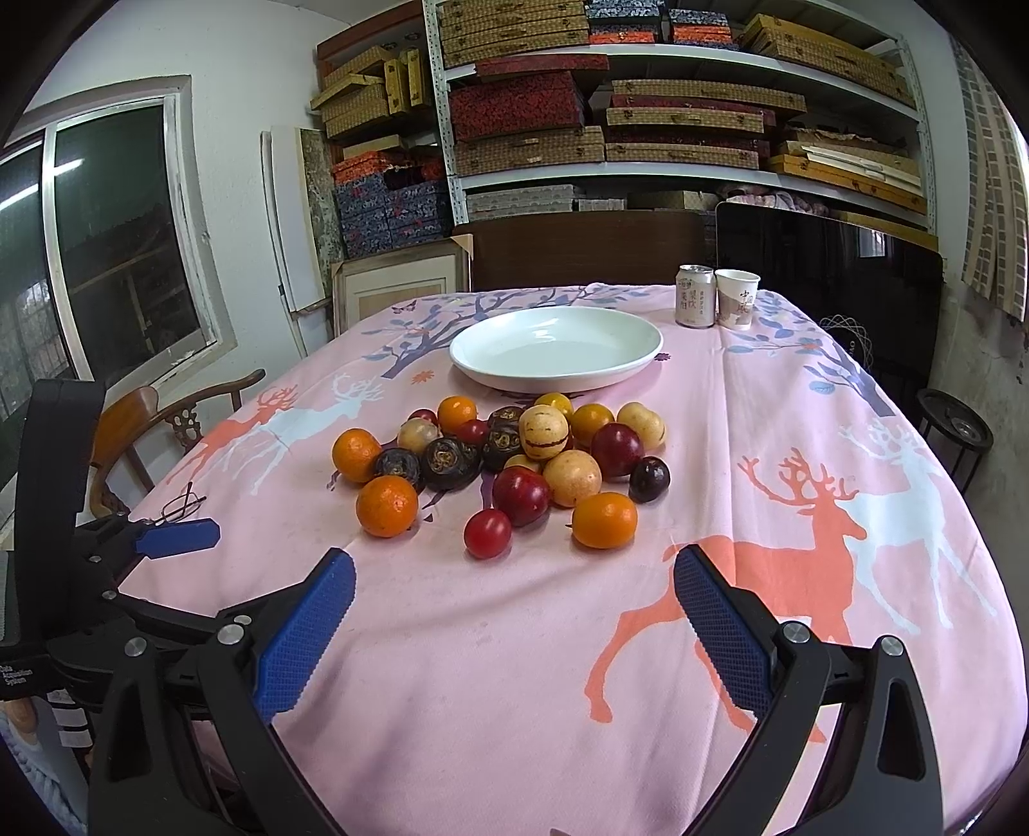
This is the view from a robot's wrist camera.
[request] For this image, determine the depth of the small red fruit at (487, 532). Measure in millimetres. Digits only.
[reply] 236
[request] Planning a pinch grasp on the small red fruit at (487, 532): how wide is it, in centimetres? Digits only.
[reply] 3.1
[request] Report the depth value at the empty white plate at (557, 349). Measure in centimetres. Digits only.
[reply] 50.4
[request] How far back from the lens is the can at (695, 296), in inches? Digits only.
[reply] 20.5
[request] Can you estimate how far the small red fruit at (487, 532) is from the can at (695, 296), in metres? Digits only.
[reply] 0.482
